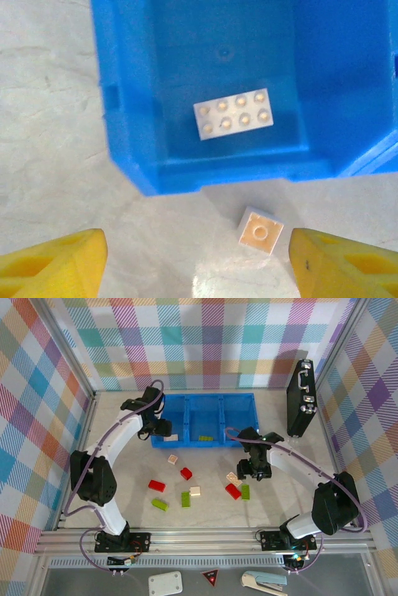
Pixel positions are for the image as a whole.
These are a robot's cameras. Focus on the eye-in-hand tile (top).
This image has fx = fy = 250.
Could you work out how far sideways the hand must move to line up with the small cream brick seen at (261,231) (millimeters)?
right: 59 mm
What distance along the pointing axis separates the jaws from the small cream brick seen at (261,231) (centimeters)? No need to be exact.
10 cm
